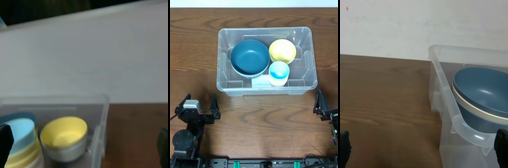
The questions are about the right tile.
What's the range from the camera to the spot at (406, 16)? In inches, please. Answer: ~20.9 inches.
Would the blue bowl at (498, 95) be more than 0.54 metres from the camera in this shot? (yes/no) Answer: No.
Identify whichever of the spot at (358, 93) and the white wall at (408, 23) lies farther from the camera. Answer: The white wall at (408, 23).
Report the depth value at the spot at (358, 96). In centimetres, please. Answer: ~38.1 centimetres.
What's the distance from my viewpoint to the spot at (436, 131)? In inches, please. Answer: ~12.4 inches.
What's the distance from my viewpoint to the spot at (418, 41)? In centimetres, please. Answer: ~58.0 centimetres.
